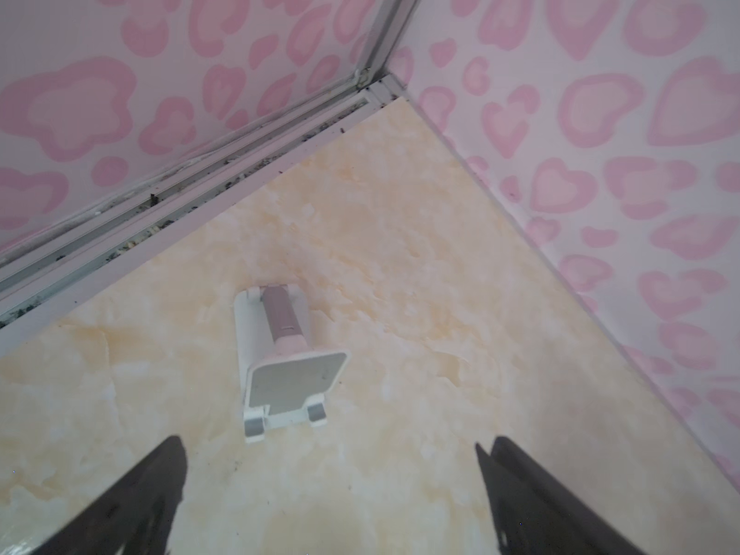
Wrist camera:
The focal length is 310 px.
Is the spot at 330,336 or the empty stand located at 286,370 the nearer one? The empty stand located at 286,370.
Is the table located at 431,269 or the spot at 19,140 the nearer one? The spot at 19,140.
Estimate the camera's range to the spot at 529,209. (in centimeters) 47.3 centimeters.
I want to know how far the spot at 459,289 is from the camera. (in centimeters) 38.4 centimeters.
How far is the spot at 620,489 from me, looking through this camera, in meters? 0.398 meters.
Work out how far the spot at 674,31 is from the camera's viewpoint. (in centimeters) 30.7 centimeters.
